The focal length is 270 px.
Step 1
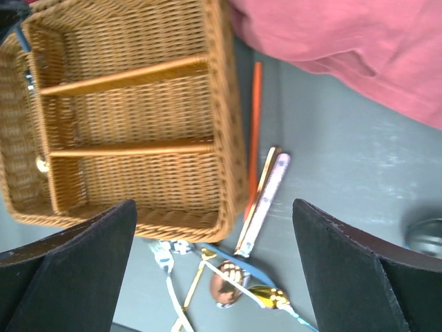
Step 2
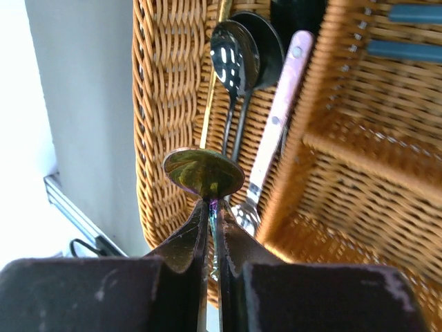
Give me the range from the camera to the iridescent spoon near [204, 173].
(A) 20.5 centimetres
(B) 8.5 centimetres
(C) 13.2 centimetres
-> C
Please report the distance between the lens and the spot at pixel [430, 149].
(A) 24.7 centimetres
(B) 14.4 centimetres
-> B
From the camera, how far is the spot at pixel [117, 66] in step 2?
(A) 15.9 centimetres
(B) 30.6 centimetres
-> B
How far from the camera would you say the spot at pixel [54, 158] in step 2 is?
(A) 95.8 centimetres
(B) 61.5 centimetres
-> B
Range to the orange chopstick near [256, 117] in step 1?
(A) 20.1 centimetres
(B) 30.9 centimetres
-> B
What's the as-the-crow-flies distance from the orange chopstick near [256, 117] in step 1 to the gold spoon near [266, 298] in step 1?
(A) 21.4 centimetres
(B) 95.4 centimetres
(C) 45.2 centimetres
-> A
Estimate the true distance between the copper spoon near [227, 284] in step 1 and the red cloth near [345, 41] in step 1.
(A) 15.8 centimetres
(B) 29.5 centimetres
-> B
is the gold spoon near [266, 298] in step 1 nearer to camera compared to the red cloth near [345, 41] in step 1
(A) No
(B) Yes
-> A
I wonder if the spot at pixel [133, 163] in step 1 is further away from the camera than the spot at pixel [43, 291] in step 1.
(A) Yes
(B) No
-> A
